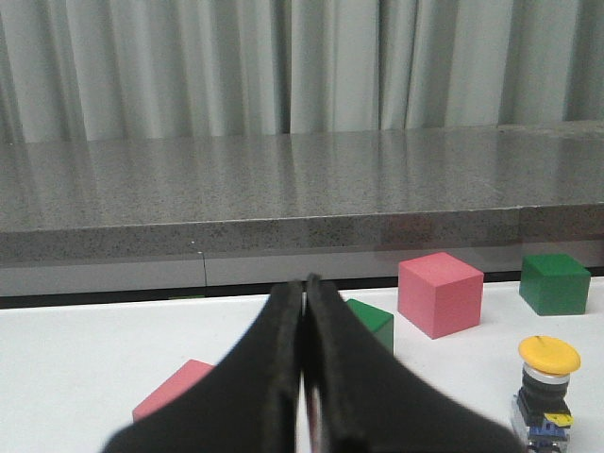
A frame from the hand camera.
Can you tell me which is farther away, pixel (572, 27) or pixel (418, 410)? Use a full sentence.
Of pixel (572, 27) and pixel (418, 410), the more distant from the viewpoint is pixel (572, 27).
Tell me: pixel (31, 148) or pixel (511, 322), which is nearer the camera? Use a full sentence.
Checking pixel (31, 148) against pixel (511, 322), the one with less depth is pixel (511, 322).
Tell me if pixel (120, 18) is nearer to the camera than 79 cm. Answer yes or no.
No
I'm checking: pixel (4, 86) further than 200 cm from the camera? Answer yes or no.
No
